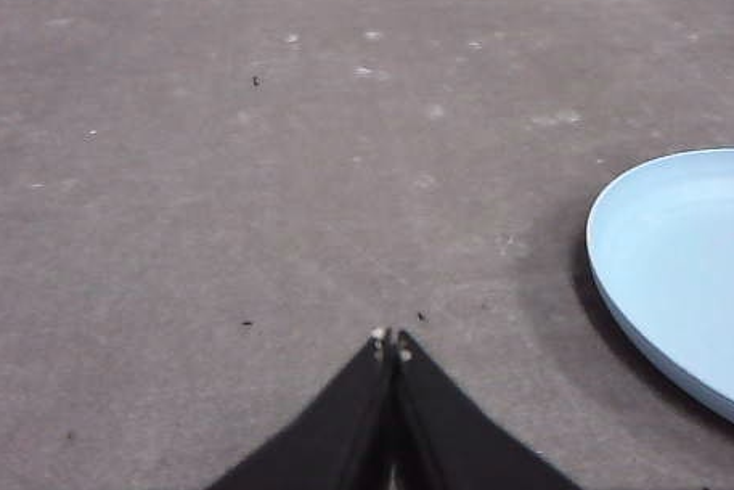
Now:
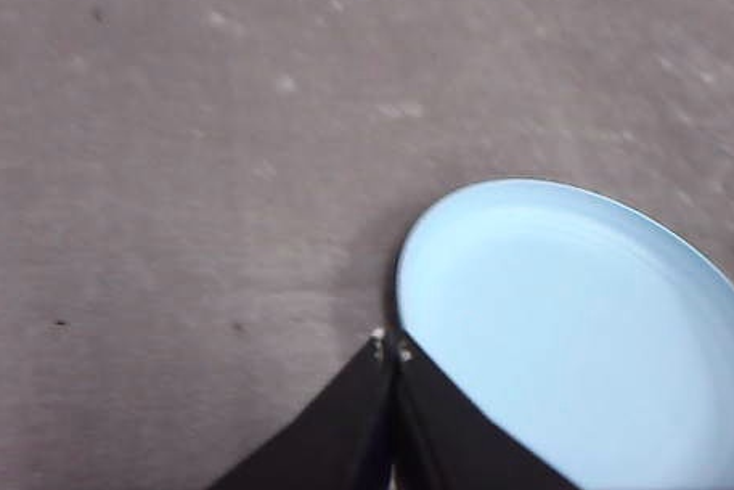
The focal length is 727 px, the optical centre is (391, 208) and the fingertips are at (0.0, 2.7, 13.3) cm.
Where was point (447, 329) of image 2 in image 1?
[650, 301]
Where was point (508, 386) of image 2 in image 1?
[719, 347]
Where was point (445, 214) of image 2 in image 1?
[625, 191]
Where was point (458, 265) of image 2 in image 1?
[652, 242]
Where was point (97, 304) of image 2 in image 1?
[280, 305]
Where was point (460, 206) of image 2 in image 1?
[639, 183]
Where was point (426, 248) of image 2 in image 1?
[611, 226]
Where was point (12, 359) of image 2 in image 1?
[203, 357]
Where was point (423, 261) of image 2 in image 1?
[610, 239]
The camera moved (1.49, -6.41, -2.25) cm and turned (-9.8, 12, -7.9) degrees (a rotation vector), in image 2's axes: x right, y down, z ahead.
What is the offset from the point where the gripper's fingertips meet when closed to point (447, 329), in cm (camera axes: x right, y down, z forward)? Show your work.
Match in image 1: (650, 301)
Lens distortion: small
Corrected for the turn = (650, 301) rotated by (9.8, -12, 7.9) degrees = (481, 197)
Shift in y = 197 - 329 = -132 px
Pixels from centre = 197 - 208 = -11 px
Depth = (focal length * move down - pixels from centre * move ahead) / shift = (727 * (-6.41) - (-11) * (-2.25)) / (-132) = (-4660.07 - 24.75) / (-132) = -4684.82 / (-132) = 35.5 cm
Right of the camera = (x - centre x) * depth / focal length = (447 - 391) * 35.5 / 727 = 2.7 cm
Down from the camera = (y - centre y) * depth / focal length = (329 - 208) * 35.5 / 727 = 5.9 cm
Offset = (right, down, depth) - fingertips = (2.7, 5.9, 35.5) - (0.0, 2.7, 13.3) = (2.7, 3.2, 22.2) cm
Between the fingers? no
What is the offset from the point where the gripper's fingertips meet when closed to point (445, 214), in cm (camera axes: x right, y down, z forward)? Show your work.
Match in image 1: (625, 191)
Lens distortion: small
Corrected for the turn = (625, 191) rotated by (9.8, -12, 7.9) degrees = (476, 90)
Shift in y = 90 - 214 = -124 px
Pixels from centre = 90 - 208 = -118 px
Depth = (focal length * move down - pixels from centre * move ahead) / shift = (727 * (-6.41) - (-118) * (-2.25)) / (-124) = (-4660.07 - 265.5) / (-124) = -4925.57 / (-124) = 39.7 cm
Right of the camera = (x - centre x) * depth / focal length = (445 - 391) * 39.7 / 727 = 2.9 cm
Down from the camera = (y - centre y) * depth / focal length = (214 - 208) * 39.7 / 727 = 0.3 cm
Offset = (right, down, depth) - fingertips = (2.9, 0.3, 39.7) - (0.0, 2.7, 13.3) = (2.9, -2.4, 26.4) cm
Between the fingers? no
